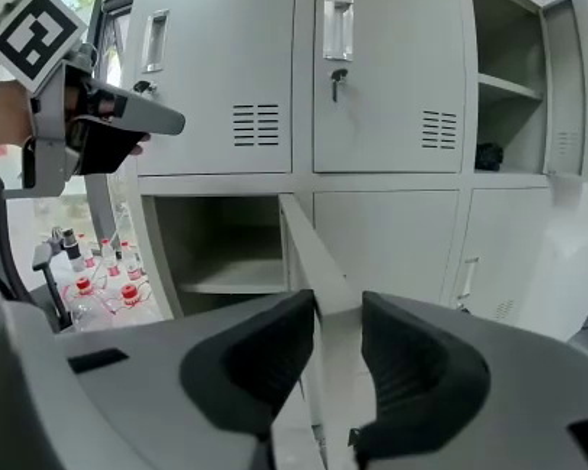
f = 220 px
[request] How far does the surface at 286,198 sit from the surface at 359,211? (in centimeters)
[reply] 12.1
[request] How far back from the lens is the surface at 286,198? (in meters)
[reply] 0.295
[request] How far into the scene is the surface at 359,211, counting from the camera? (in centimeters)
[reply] 33.2
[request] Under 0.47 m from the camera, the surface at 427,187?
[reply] yes
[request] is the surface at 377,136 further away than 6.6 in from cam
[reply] yes
